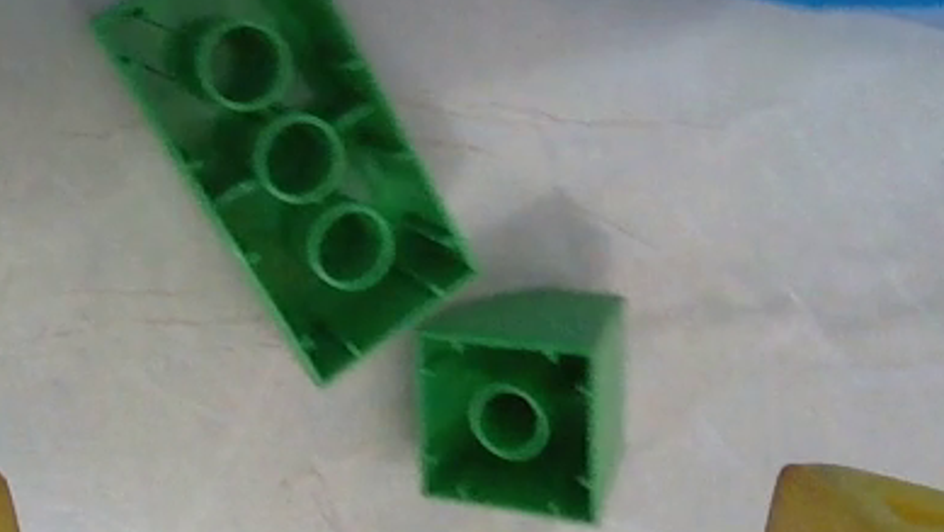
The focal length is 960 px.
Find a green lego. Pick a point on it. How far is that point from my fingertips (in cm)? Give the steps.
Where the fingertips would meet: pixel (390, 519), depth ~ 9.3 cm
Green lego: pixel (236, 52), depth ~ 14.0 cm
Forward = object depth - fingertip depth = 14.0 - 9.3 = 4.7 cm
Right of the fingertips ~ -2.2 cm
Down from the fingertips ~ -5.1 cm
Total distance = sqrt(forward**2 + right**2 + down**2) = sqrt(4.7**2 + (-2.2)**2 + (-5.1)**2) = 7.3 cm
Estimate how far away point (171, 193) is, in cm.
15.4
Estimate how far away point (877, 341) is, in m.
0.219
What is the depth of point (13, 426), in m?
0.150
